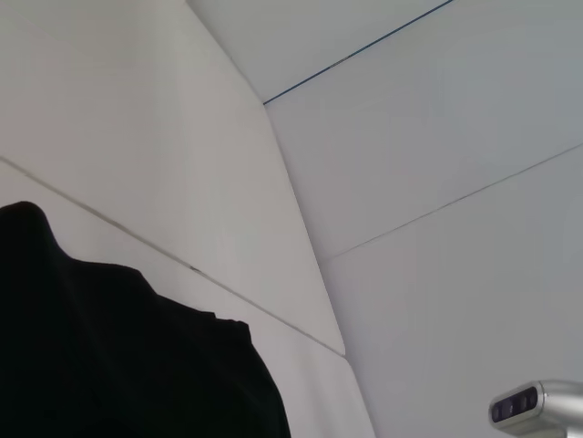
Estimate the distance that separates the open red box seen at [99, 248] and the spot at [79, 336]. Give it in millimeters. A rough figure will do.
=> I can't spot any open red box.
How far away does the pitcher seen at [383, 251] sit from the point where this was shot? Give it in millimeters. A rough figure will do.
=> I can't find the pitcher in this picture.
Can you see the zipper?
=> No
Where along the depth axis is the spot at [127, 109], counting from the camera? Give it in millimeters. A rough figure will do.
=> Looking through the camera, the spot at [127, 109] is about 539 millimeters away.
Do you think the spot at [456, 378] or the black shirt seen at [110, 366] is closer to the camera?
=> Weighing the spot at [456, 378] against the black shirt seen at [110, 366] for camera distance, the nearer is the black shirt seen at [110, 366].
